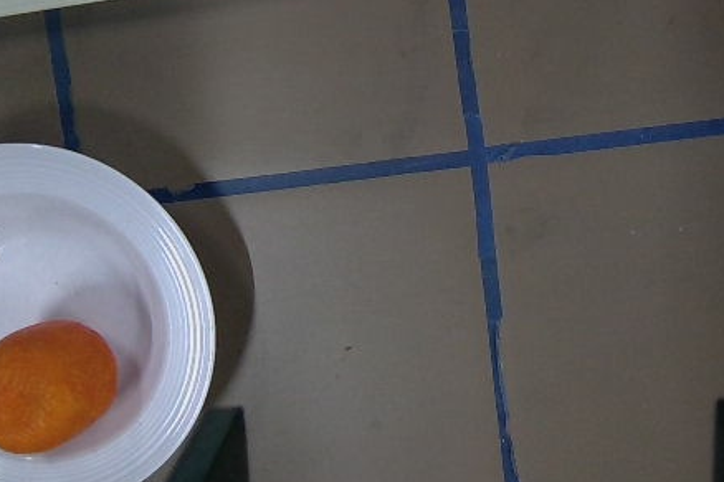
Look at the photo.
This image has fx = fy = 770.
Prompt: So in this frame, is the gripper off to the left or the right of the orange at <45, 382>?
A) left
B) right
Response: B

Prompt: Does the claw lie to the right of the plate at <9, 235> here?
A) Yes
B) No
Response: A

Prompt: In the image, to move the plate at <9, 235> to the orange at <45, 382>, is the direction down or up?
A) up
B) down
Response: B

